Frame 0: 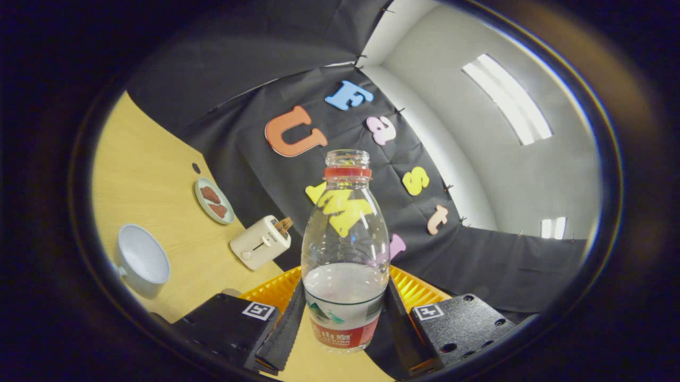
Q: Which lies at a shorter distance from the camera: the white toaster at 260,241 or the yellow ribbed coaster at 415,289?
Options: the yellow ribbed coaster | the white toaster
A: the yellow ribbed coaster
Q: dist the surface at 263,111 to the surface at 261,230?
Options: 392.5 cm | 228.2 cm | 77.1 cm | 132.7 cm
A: 77.1 cm
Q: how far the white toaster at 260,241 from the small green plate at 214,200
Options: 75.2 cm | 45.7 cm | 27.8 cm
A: 27.8 cm
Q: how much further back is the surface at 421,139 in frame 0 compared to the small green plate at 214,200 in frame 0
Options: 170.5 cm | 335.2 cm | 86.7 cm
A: 86.7 cm
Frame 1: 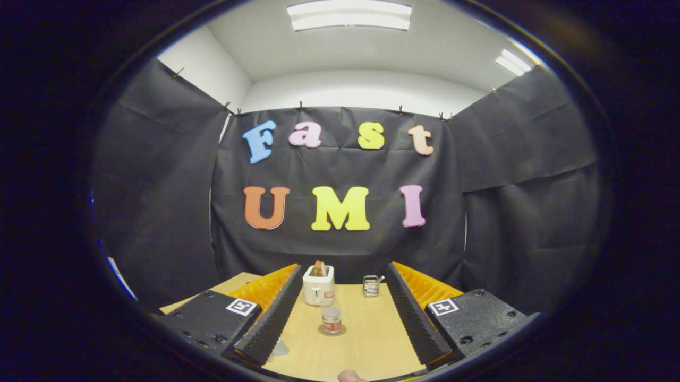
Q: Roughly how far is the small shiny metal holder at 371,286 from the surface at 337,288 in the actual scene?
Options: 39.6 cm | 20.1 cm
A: 20.1 cm
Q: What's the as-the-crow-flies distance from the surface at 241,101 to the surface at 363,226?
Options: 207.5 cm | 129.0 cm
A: 207.5 cm
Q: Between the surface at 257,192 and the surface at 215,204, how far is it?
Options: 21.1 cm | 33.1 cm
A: 33.1 cm
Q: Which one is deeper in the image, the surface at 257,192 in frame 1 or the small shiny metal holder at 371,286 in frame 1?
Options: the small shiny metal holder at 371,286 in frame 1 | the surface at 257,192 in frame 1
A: the surface at 257,192 in frame 1
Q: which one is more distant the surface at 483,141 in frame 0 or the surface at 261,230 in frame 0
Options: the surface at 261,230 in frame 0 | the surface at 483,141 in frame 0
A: the surface at 483,141 in frame 0
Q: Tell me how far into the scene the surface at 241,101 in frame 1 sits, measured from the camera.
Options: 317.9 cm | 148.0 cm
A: 148.0 cm
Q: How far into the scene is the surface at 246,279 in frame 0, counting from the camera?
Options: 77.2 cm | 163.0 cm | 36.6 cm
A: 36.6 cm
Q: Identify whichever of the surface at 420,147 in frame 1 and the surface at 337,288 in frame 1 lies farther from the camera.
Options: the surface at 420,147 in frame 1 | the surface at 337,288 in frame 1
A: the surface at 420,147 in frame 1
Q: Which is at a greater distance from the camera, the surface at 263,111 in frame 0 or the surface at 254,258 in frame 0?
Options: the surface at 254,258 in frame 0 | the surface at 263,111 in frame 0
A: the surface at 263,111 in frame 0
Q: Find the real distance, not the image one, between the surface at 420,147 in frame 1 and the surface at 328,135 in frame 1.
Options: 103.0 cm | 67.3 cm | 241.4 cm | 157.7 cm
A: 67.3 cm
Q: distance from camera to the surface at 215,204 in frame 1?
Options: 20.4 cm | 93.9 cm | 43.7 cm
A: 93.9 cm
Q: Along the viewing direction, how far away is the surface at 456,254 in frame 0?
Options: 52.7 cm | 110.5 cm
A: 110.5 cm
